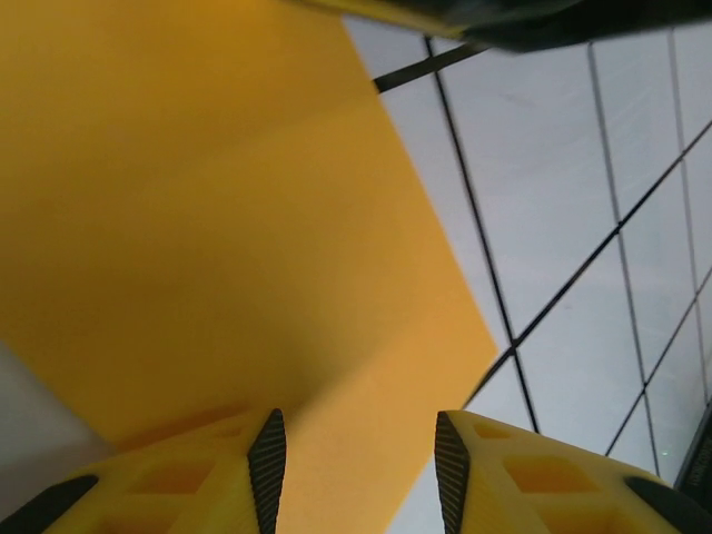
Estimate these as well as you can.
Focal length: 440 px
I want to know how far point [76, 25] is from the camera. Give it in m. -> From the lens, point [76, 25] is about 0.072 m away.
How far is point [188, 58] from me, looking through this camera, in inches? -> The depth of point [188, 58] is 3.3 in.
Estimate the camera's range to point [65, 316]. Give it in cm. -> Point [65, 316] appears at a camera distance of 7.4 cm.
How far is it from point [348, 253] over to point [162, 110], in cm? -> As the crow flies, point [348, 253] to point [162, 110] is 5.2 cm.
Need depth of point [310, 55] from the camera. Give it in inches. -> The distance from the camera to point [310, 55] is 4.0 in.
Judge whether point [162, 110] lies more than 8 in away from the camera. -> no
